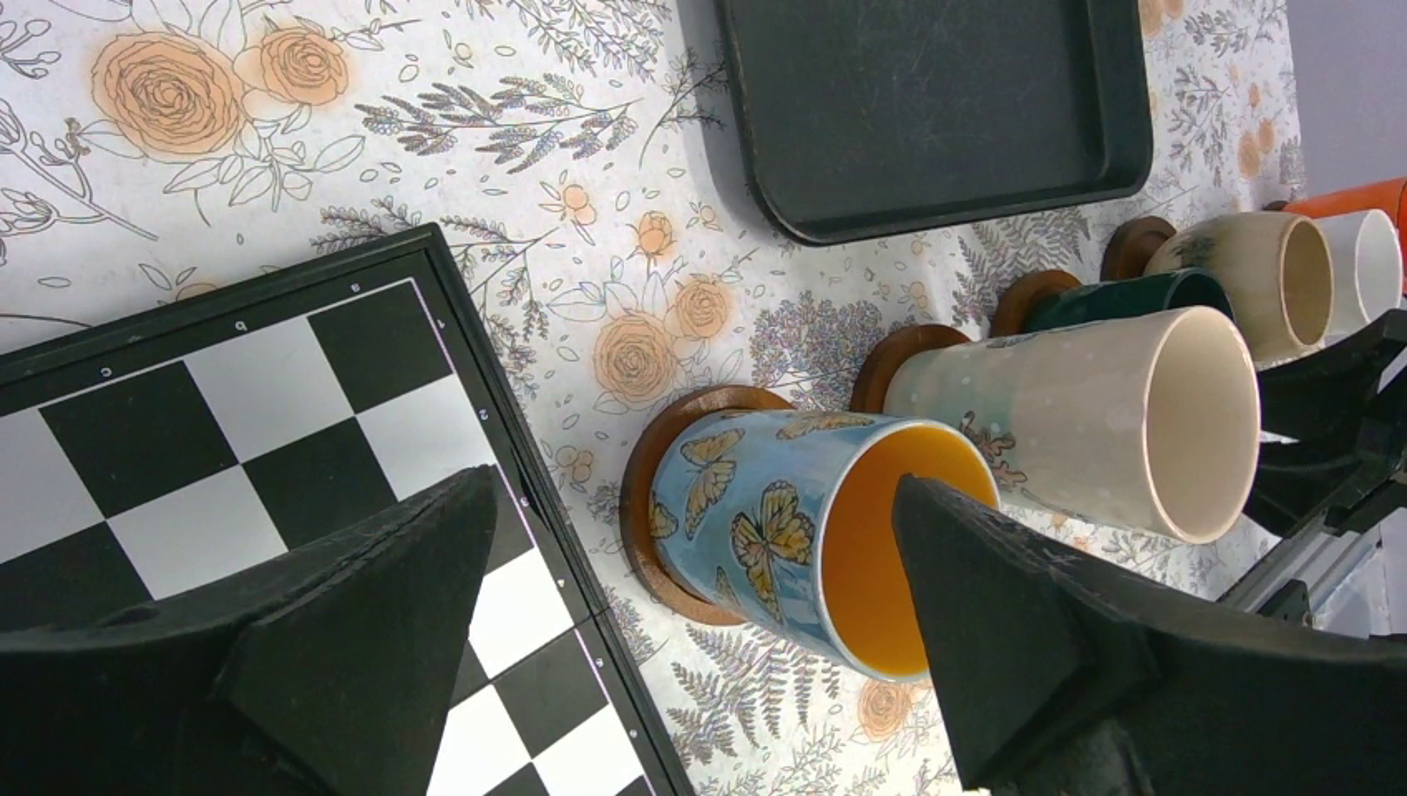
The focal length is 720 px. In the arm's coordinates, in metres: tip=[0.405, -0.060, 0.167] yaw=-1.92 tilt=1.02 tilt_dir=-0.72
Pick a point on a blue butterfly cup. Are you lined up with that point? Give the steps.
Blue butterfly cup: at (774, 480)
Where the gripper would land if it went straight down: (517, 469)
Gap right in the image ≈ 0.062 m
Gap up in the image ≈ -0.001 m
Image right, in the arm's axes = (cos(yaw), sin(yaw)) = (cos(-1.92), sin(-1.92)) = (-0.342, -0.940)
Image up, in the arm's axes = (-sin(yaw), cos(yaw)) = (0.940, -0.342)
Move = gap right * image right + gap up * image up = 0.062 * (-0.342, -0.940) + (-0.001) * (0.940, -0.342) = (-0.022, -0.058) m
Target = tip + move = (0.405, -0.060) + (-0.022, -0.058) = (0.383, -0.118) m
Length of the move = sqrt((-0.022)^2 + (-0.058)^2) = 0.062 m
Lined up (within 0.02 m)? 0.062 >= 0.02, so no
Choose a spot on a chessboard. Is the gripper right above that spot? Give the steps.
Chessboard: at (231, 422)
Where the gripper would land if it went straight down: (517, 469)
Gap right in the image ≈ -0.090 m
Gap up in the image ≈ 0.016 m
Image right, in the arm's axes = (cos(yaw), sin(yaw)) = (cos(-1.92), sin(-1.92)) = (-0.342, -0.940)
Image up, in the arm's axes = (-sin(yaw), cos(yaw)) = (0.940, -0.342)
Move = gap right * image right + gap up * image up = -0.090 * (-0.342, -0.940) + 0.016 * (0.940, -0.342) = (0.046, 0.079) m
Target = tip + move = (0.405, -0.060) + (0.046, 0.079) = (0.451, 0.019) m
Length of the move = sqrt(0.046^2 + 0.079^2) = 0.091 m
Lined up (within 0.02 m)? 0.091 >= 0.02, so no
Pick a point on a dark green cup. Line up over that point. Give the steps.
Dark green cup: at (1185, 289)
Where the gripper would land if it went straight down: (517, 469)
Gap right in the image ≈ 0.338 m
Gap up in the image ≈ 0.093 m
Image right, in the arm's axes = (cos(yaw), sin(yaw)) = (cos(-1.92), sin(-1.92)) = (-0.342, -0.940)
Image up, in the arm's axes = (-sin(yaw), cos(yaw)) = (0.940, -0.342)
Move = gap right * image right + gap up * image up = 0.338 * (-0.342, -0.940) + 0.093 * (0.940, -0.342) = (-0.028, -0.350) m
Target = tip + move = (0.405, -0.060) + (-0.028, -0.350) = (0.377, -0.410) m
Length of the move = sqrt((-0.028)^2 + (-0.350)^2) = 0.351 m
Lined up already (within 0.02 m)? 0.351 >= 0.02, so no
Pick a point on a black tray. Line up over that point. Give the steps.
Black tray: at (939, 111)
Where the gripper would land if it went straight down: (517, 469)
Gap right in the image ≈ 0.243 m
Gap up in the image ≈ 0.200 m
Image right, in the arm's axes = (cos(yaw), sin(yaw)) = (cos(-1.92), sin(-1.92)) = (-0.342, -0.940)
Image up, in the arm's axes = (-sin(yaw), cos(yaw)) = (0.940, -0.342)
Move = gap right * image right + gap up * image up = 0.243 * (-0.342, -0.940) + 0.200 * (0.940, -0.342) = (0.105, -0.297) m
Target = tip + move = (0.405, -0.060) + (0.105, -0.297) = (0.510, -0.357) m
Length of the move = sqrt(0.105^2 + (-0.297)^2) = 0.315 m
Lined up already (within 0.02 m)? 0.315 >= 0.02, so no
